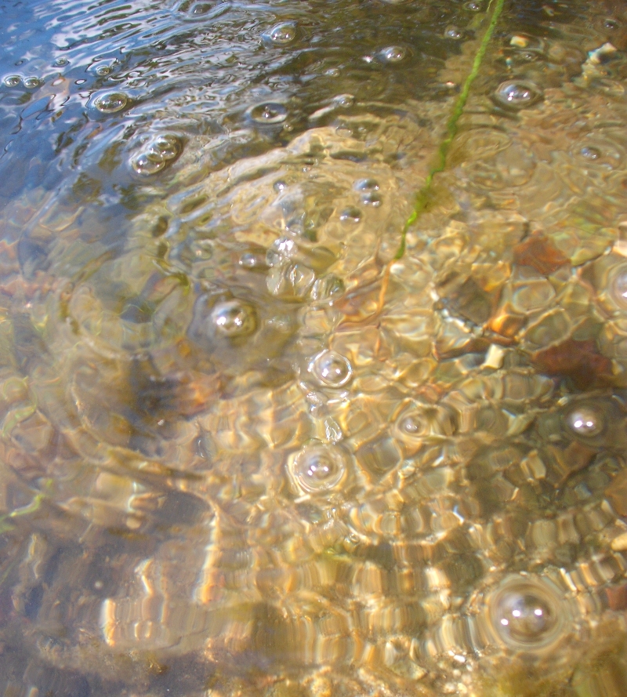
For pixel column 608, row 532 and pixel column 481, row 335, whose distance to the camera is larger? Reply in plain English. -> Farther: pixel column 481, row 335
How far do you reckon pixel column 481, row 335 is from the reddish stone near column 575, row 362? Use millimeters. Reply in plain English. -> My estimate is 49mm.
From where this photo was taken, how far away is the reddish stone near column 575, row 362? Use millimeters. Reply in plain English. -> Roughly 428mm from the viewpoint.
